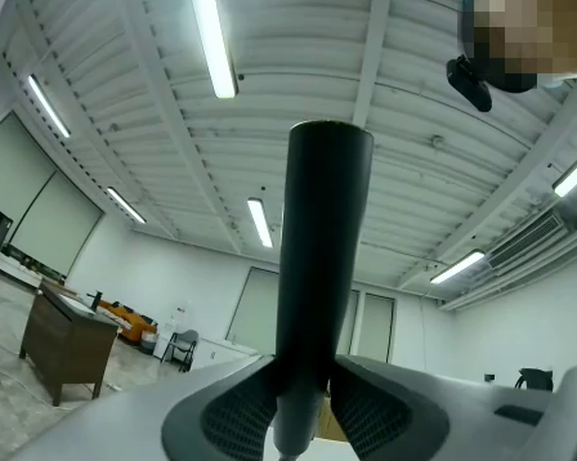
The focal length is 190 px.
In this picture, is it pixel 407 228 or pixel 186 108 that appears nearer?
pixel 186 108

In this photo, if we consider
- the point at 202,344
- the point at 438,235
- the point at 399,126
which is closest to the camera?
the point at 399,126

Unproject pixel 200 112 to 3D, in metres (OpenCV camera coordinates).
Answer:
(-0.983, -1.336, 1.987)

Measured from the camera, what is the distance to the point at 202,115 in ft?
6.613

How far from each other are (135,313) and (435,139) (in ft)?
19.296

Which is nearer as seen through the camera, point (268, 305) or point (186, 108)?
point (186, 108)

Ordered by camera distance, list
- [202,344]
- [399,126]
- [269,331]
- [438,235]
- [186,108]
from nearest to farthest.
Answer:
[399,126] → [186,108] → [438,235] → [202,344] → [269,331]

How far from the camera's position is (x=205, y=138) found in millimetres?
2246

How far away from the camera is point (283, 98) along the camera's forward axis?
169.1 centimetres

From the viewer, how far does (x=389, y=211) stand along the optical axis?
2.441 meters

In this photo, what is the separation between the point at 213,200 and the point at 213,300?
7.425 ft

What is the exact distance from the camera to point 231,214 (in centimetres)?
352.4

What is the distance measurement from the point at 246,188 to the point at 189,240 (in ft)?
8.829

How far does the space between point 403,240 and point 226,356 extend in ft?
11.724

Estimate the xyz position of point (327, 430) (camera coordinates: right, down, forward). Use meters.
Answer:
(0.415, 2.259, 1.491)

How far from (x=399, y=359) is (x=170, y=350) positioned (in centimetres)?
473.2

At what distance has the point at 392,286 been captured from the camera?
3.818m

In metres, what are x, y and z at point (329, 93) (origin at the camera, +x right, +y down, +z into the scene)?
(0.331, -1.212, 1.547)

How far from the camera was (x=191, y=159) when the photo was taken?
2371 millimetres

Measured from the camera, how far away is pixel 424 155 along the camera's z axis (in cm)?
165.4

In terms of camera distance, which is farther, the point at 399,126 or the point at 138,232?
the point at 138,232

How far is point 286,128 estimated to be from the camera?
1.946m

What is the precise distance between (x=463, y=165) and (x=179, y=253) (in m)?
5.568
